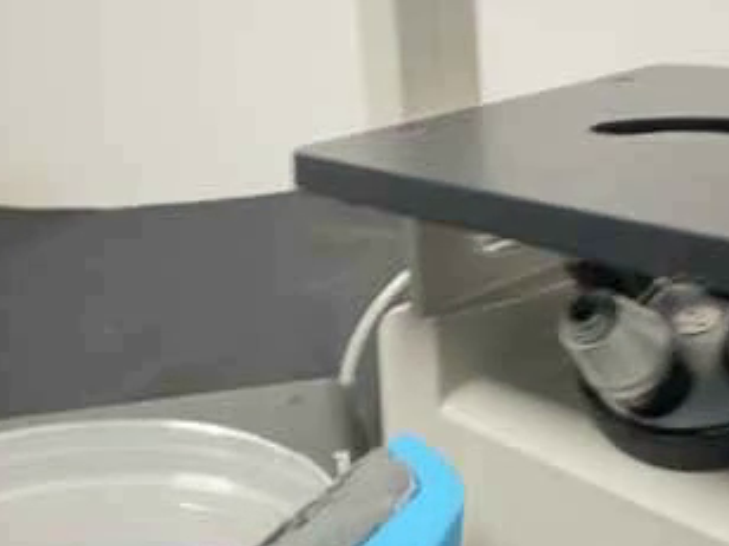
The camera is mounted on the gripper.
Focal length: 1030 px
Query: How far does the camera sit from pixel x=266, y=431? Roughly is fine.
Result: 10 inches
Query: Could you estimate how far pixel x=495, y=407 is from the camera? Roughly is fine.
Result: 13 inches
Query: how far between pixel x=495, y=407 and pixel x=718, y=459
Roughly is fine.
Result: 3 inches
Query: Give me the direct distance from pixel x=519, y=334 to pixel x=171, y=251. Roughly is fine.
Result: 22 inches
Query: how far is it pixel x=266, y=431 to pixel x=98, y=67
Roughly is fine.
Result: 32 inches
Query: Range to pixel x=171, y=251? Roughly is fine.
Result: 34 inches
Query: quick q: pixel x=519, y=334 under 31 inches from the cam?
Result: yes
